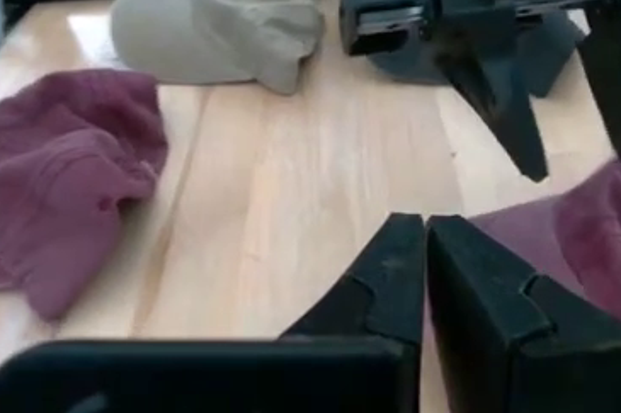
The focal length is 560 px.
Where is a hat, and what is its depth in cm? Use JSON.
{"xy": [232, 29], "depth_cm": 45.3}
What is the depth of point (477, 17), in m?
0.21
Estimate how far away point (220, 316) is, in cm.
29.5
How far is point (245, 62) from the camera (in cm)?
45.6
